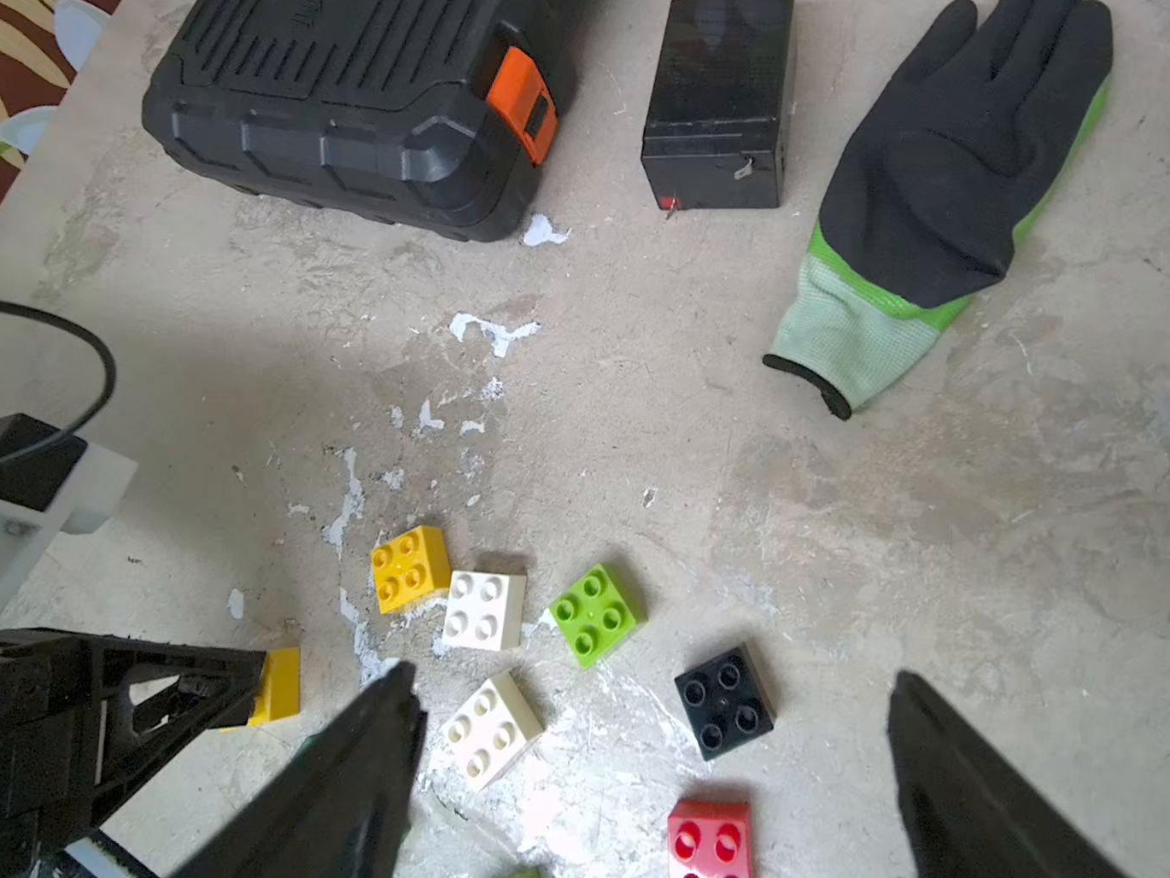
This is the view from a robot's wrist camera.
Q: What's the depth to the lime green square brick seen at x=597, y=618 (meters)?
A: 0.264 m
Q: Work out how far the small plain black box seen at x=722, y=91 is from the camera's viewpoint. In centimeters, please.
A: 29.4 cm
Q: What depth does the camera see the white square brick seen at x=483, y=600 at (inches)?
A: 10.9 in
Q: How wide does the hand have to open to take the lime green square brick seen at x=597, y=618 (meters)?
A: 0.034 m
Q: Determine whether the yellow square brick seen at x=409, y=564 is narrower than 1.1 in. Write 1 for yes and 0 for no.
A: 0
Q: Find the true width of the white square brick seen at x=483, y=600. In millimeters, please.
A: 37 mm
